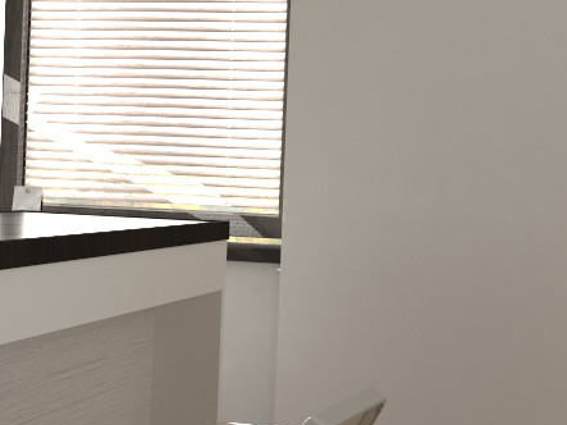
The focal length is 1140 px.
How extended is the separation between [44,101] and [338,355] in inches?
60.7

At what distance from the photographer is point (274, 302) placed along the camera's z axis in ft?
12.8

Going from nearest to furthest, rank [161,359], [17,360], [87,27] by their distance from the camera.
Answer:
[17,360] < [161,359] < [87,27]

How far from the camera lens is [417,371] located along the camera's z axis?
363cm

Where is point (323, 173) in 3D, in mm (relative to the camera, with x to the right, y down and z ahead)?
(131, -128, 3718)

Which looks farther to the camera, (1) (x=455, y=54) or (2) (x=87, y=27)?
(2) (x=87, y=27)

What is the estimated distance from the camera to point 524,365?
352 centimetres

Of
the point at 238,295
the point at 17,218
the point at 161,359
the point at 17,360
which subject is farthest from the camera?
the point at 238,295

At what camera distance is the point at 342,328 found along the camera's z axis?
3.71 m

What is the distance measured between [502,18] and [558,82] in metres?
0.27

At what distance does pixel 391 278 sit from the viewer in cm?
365

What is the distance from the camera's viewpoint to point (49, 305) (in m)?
2.36

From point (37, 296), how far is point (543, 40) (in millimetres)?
1878

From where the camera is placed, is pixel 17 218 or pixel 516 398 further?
pixel 516 398

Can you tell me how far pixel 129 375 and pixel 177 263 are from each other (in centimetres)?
43

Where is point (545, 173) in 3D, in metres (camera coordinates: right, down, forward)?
(0.82, -0.12, 3.49)

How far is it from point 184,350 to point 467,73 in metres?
1.23

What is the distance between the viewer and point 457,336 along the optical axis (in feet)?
11.8

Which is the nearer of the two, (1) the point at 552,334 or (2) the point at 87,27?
(1) the point at 552,334

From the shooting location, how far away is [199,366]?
329 cm

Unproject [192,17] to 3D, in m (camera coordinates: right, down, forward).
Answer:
(-0.33, -0.72, 4.19)

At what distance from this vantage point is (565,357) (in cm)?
348

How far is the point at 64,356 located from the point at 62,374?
43mm
